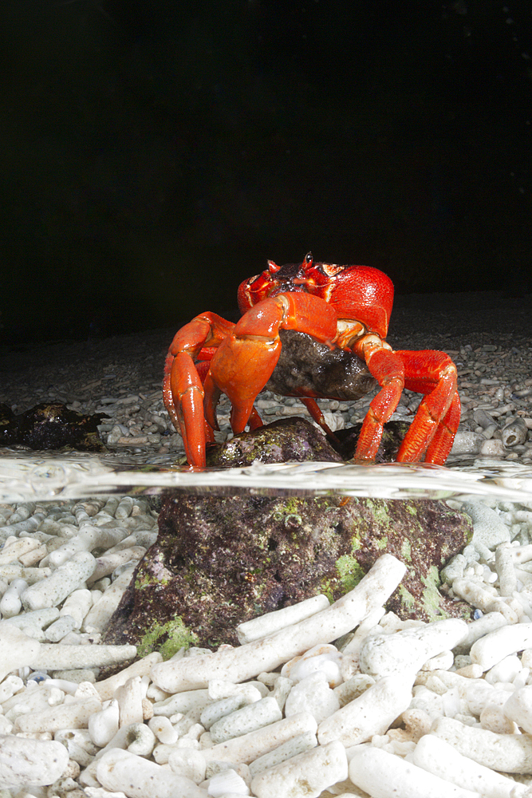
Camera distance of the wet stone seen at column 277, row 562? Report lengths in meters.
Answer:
~0.299 m.
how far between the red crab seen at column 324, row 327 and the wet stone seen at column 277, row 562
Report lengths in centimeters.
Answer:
~16.0 cm.
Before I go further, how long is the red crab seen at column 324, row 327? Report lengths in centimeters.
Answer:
~19.2 cm.
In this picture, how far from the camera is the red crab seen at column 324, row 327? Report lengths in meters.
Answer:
~0.382 m.
